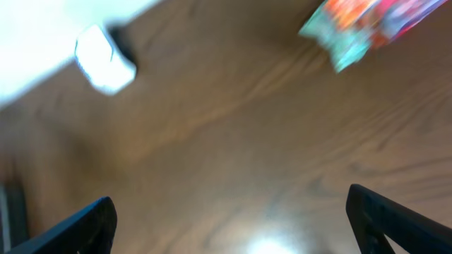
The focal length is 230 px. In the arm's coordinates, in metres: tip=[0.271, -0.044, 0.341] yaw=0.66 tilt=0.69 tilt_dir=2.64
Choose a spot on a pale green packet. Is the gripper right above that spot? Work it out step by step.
Pale green packet: pixel (347, 43)
Where the gripper would land: (282, 180)
Offset right in the image ≈ 0.122 m
Offset up in the image ≈ 0.236 m
Image right, in the arm's axes = (cos(yaw), sin(yaw)) = (cos(0.66), sin(0.66)) = (0.790, 0.613)
Image up, in the arm's axes = (-sin(yaw), cos(yaw)) = (-0.613, 0.790)
Move = offset right · image right + offset up · image up = 0.122 · (0.790, 0.613) + 0.236 · (-0.613, 0.790) = (-0.048, 0.261) m
Target = tip + move = (0.271, -0.044) + (-0.048, 0.261) = (0.223, 0.217) m
Length of the move = √((-0.048)² + 0.261²) = 0.265 m
Lined up (within 0.02 m)? 0.265 ≥ 0.02, so no
